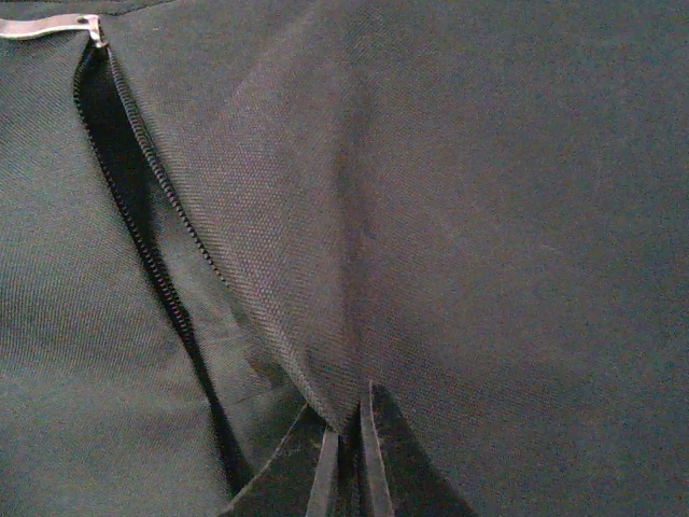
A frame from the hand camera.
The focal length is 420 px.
camera range to point (100, 284): 5.4 inches.
camera range to point (165, 378): 5.2 inches.
camera range to the zip at (152, 248): 5.8 inches.
camera range to point (472, 416): 6.0 inches.
camera range to point (20, 265): 5.3 inches.
